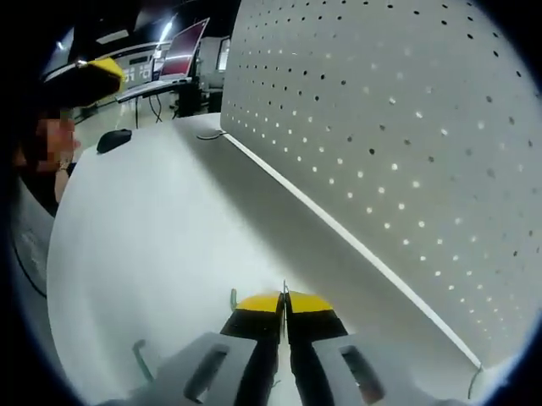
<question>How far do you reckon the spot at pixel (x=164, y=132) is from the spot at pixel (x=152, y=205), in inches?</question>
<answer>10.5 in.</answer>
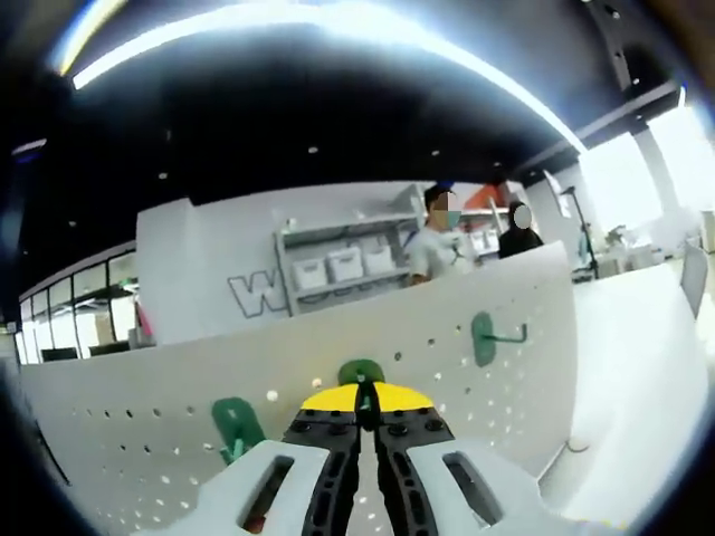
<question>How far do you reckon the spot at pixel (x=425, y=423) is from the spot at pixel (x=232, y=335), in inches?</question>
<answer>3.9 in.</answer>
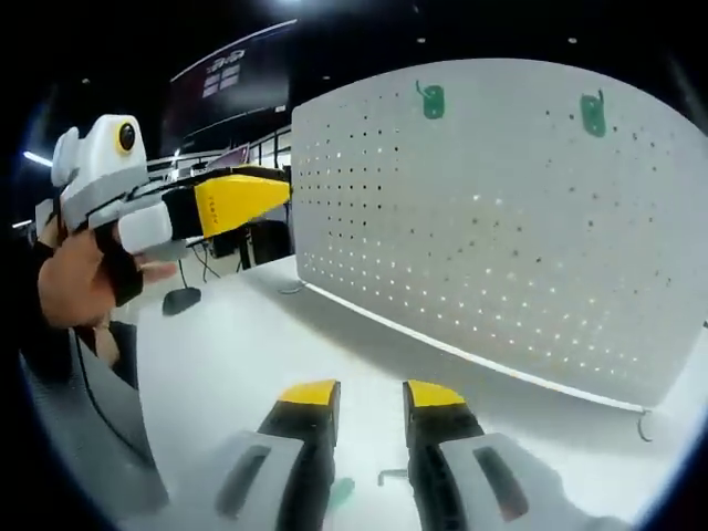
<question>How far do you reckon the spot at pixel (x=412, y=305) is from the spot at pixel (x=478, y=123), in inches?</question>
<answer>9.7 in.</answer>
